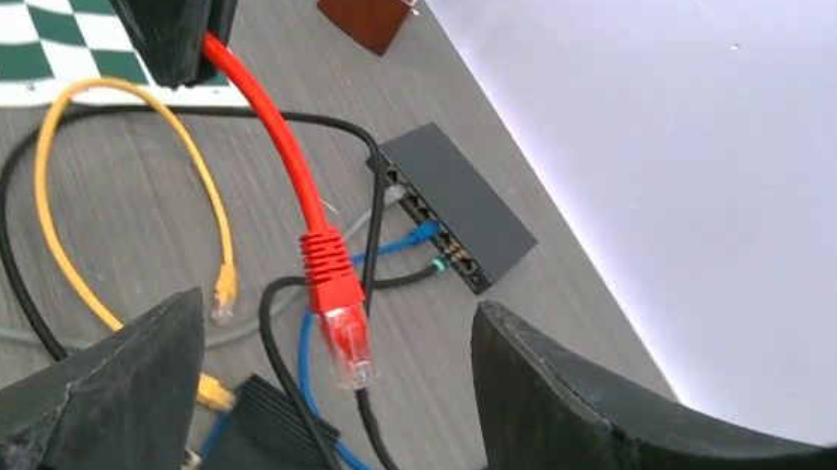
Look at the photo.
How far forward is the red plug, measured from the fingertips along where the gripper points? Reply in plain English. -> The red plug is 0.7 in ahead.
